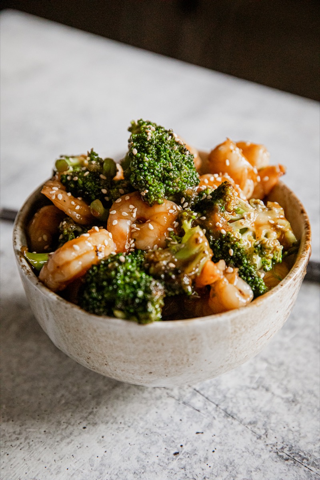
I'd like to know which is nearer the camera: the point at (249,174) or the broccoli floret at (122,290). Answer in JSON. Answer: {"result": "broccoli floret at (122,290)"}
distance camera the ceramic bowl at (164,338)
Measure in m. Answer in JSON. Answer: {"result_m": 0.314}
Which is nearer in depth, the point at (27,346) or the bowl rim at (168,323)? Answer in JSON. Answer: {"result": "bowl rim at (168,323)"}
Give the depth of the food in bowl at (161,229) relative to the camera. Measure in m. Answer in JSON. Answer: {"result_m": 0.347}
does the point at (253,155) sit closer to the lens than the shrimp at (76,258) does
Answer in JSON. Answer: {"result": false}
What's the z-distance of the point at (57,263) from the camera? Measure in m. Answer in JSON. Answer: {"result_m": 0.326}
